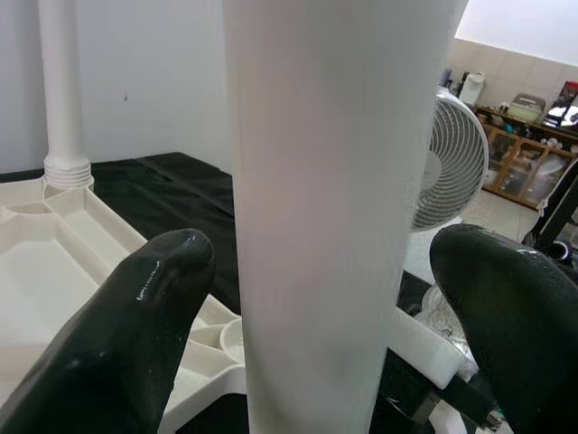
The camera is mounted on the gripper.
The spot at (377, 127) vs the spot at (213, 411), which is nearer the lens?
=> The spot at (377, 127)
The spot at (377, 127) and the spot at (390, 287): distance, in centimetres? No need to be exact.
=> 4 centimetres
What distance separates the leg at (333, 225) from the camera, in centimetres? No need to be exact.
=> 7 centimetres
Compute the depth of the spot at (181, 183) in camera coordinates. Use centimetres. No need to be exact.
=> 59 centimetres
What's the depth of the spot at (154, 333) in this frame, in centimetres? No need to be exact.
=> 6 centimetres
